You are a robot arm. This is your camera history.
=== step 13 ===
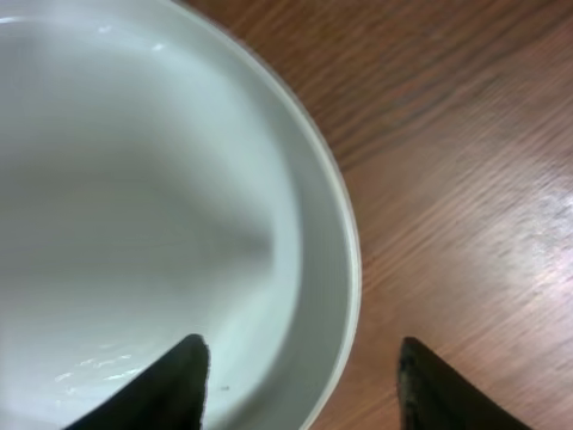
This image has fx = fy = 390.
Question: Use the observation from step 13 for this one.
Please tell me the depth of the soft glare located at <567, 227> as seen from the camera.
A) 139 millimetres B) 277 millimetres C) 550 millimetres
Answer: A) 139 millimetres

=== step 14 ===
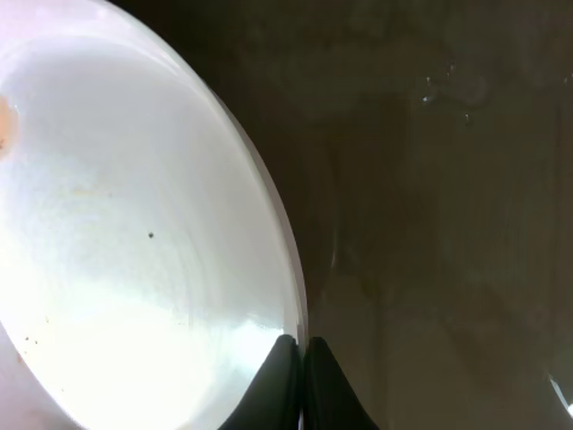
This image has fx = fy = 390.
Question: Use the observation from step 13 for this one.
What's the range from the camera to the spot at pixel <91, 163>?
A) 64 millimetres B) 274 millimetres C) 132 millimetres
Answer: C) 132 millimetres

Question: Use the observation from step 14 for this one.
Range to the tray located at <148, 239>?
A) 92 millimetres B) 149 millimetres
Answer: B) 149 millimetres

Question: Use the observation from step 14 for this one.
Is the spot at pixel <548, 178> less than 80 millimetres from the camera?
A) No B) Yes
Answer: A) No

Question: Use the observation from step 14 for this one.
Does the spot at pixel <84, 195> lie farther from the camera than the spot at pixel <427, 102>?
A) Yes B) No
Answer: A) Yes

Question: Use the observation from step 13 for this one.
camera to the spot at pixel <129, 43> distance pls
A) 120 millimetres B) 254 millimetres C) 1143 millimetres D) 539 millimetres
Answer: A) 120 millimetres

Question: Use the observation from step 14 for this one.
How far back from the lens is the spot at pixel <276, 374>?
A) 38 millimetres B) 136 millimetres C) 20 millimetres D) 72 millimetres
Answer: D) 72 millimetres

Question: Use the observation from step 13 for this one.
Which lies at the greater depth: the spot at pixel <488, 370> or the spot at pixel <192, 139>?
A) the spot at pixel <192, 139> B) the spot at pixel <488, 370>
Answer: B) the spot at pixel <488, 370>

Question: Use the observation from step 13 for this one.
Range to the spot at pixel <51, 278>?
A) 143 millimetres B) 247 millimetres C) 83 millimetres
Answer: A) 143 millimetres

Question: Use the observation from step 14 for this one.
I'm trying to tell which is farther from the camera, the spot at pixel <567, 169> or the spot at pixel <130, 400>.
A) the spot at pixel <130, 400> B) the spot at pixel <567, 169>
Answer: A) the spot at pixel <130, 400>

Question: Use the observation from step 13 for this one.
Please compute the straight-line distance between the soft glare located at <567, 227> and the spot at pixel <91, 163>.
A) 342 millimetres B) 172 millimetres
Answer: B) 172 millimetres

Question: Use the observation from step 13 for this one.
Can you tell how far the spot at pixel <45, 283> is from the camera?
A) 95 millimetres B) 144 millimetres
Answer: B) 144 millimetres

